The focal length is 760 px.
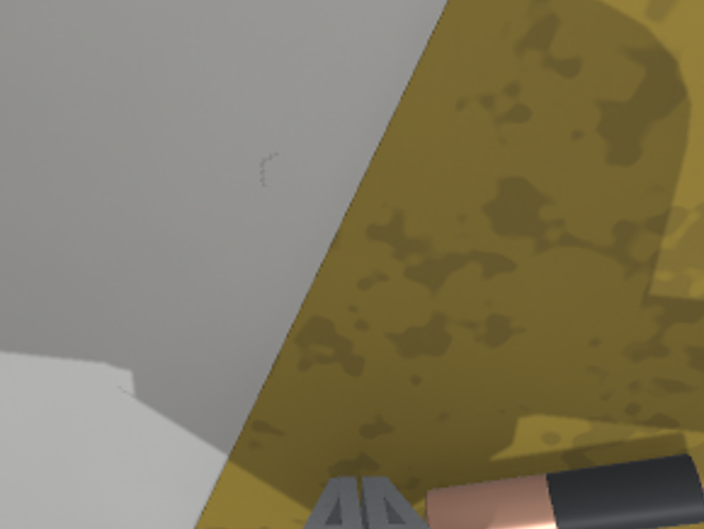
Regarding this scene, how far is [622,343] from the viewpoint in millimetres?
117

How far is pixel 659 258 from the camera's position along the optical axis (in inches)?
4.24

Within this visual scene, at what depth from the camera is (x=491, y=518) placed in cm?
13.0

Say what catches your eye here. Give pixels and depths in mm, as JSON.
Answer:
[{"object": "battery", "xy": [569, 503], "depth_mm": 127}]

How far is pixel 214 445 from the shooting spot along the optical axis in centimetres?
13.9

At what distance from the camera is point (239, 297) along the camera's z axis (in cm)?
11.8
